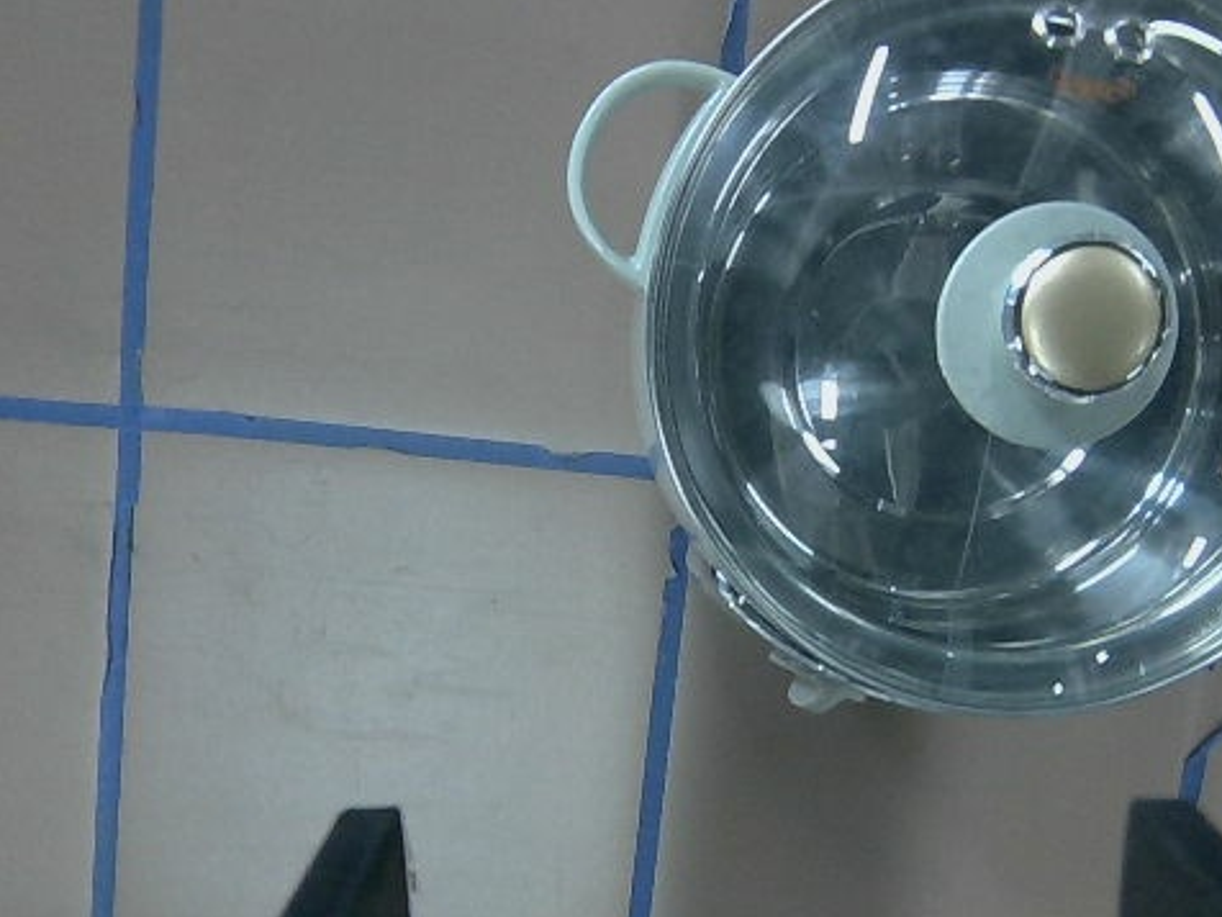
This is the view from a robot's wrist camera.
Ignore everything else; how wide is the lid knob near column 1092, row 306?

That'd be about 3.8 centimetres.

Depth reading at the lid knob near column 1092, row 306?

The lid knob near column 1092, row 306 sits about 31.5 centimetres away.

